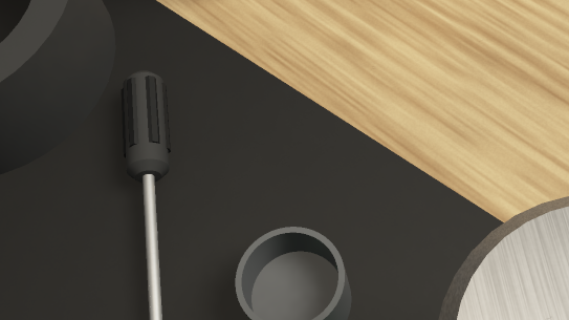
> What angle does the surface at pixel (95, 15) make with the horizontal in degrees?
90
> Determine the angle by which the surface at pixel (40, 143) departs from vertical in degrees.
0
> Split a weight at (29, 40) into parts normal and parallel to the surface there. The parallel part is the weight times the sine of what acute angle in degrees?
0
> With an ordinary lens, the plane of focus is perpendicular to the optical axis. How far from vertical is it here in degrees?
60
